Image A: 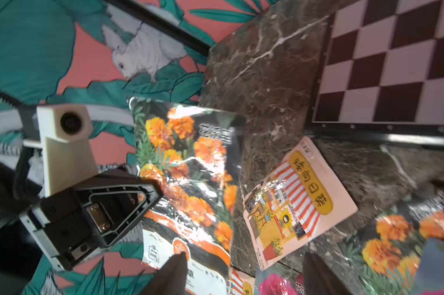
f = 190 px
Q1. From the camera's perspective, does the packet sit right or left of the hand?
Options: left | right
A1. right

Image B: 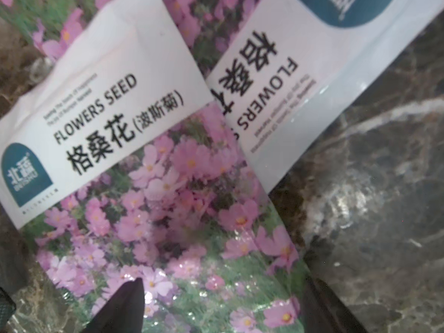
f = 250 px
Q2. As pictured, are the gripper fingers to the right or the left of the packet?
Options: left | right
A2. right

